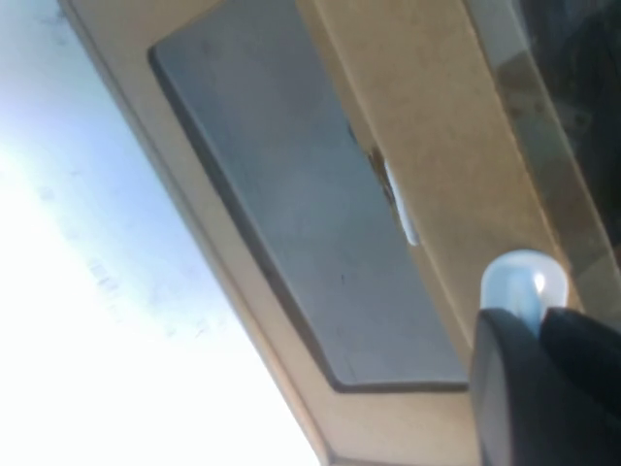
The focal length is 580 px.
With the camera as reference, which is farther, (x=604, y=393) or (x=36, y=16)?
(x=36, y=16)

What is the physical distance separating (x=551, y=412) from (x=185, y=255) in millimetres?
240

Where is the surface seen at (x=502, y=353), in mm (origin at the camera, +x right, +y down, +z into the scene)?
(33, 19, 98)

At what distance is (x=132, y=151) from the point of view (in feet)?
0.940

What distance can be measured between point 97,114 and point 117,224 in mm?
53

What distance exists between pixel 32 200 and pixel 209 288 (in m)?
0.097

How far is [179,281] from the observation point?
29.1 cm

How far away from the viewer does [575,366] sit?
90 mm

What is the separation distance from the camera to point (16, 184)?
0.789 feet

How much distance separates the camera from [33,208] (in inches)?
9.59

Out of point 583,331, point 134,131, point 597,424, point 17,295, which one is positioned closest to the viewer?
point 597,424

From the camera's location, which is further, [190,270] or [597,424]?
[190,270]

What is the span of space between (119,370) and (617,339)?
0.690 feet

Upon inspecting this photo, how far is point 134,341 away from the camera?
10.46 inches

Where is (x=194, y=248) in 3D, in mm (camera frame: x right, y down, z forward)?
(-56, 4, 302)

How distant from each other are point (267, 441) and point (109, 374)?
0.327ft

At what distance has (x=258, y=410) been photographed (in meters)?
0.311

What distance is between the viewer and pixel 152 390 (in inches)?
10.52

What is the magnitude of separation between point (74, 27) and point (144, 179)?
7.5 centimetres

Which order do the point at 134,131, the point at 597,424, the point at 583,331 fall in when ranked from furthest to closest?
the point at 134,131
the point at 583,331
the point at 597,424

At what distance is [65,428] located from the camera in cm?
23.5

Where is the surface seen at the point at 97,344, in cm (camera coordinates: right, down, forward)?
(-8.8, 4.5, 25.2)

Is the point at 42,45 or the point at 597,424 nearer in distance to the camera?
the point at 597,424
